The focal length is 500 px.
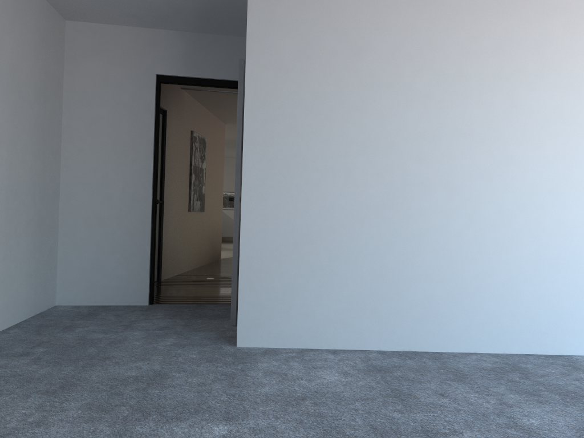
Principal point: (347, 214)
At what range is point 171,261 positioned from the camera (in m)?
6.50

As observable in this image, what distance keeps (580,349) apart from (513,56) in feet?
6.43

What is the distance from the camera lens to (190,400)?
7.49ft

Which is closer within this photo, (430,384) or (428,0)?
(430,384)

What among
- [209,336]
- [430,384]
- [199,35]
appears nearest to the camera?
[430,384]

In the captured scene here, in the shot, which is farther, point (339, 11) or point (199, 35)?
point (199, 35)

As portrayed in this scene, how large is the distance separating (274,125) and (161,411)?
1812 millimetres

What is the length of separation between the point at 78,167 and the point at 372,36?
2.88m

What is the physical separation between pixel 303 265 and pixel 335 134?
870mm

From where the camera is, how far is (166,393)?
2352mm

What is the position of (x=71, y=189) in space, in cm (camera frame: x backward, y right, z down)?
(-441, -243, -22)

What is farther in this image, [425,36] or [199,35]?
[199,35]

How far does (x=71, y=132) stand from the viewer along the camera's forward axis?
4410 millimetres

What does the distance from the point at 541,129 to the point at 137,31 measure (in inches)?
140

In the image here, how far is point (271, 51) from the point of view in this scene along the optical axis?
10.6 feet

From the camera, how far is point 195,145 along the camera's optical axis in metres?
7.35

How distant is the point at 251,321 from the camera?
10.6 ft

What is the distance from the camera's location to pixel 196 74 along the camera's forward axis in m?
4.60

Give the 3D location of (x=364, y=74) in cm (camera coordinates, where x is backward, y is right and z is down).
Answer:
(-325, 11, -90)

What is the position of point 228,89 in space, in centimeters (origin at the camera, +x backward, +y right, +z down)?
(-670, -158, -166)

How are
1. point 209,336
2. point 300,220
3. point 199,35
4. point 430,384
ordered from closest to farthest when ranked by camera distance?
point 430,384 → point 300,220 → point 209,336 → point 199,35

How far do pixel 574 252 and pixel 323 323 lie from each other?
1.70 metres

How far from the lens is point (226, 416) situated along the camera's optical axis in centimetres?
212
